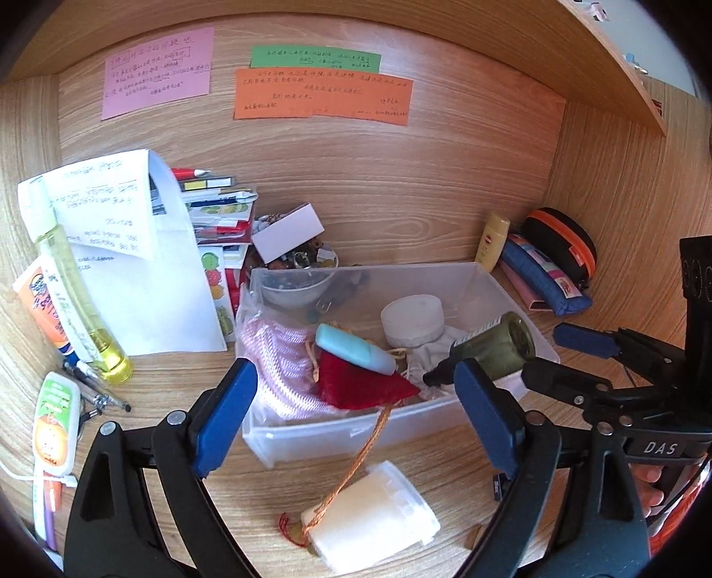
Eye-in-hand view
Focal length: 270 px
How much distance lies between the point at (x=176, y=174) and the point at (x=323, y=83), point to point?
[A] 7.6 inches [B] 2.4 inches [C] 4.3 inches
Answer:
[A] 7.6 inches
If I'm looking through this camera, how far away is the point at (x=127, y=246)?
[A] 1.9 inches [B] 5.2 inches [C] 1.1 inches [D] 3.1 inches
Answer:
[B] 5.2 inches
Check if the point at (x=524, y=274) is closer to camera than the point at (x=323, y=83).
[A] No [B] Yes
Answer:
[A] No
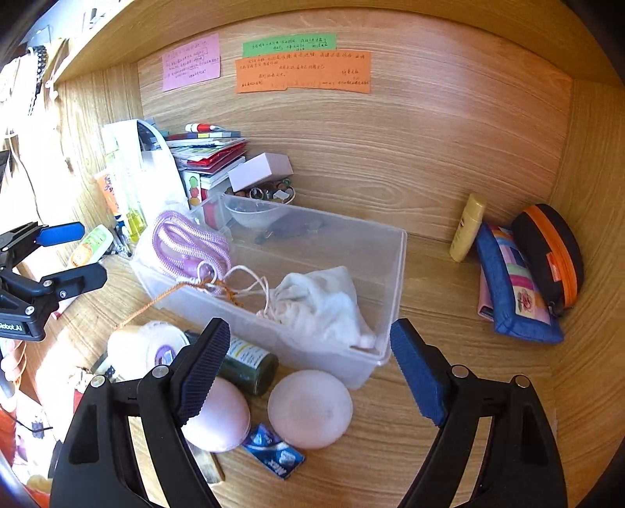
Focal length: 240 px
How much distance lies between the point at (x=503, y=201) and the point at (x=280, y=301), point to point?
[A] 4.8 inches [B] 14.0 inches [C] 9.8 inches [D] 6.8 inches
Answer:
[B] 14.0 inches
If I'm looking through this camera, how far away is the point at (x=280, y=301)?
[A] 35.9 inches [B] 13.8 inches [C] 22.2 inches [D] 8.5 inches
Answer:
[D] 8.5 inches
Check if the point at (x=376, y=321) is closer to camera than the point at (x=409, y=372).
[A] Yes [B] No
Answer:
[B] No
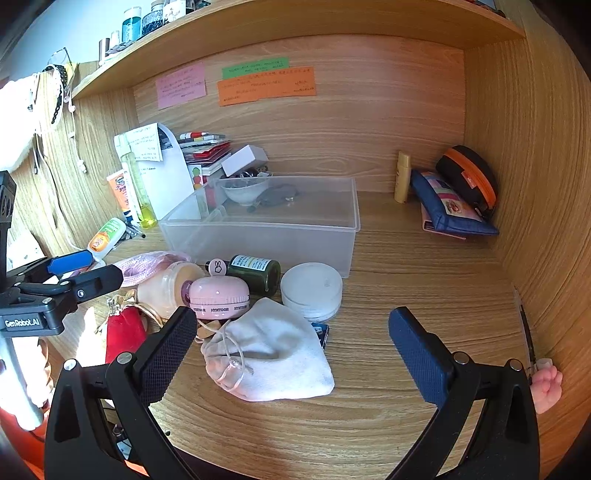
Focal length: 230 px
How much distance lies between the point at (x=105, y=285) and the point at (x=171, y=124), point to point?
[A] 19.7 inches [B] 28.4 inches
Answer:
[A] 19.7 inches
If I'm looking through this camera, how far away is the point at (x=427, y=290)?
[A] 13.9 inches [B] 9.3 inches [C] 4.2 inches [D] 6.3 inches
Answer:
[B] 9.3 inches
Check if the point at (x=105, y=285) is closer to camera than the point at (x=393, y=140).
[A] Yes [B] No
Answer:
[A] Yes
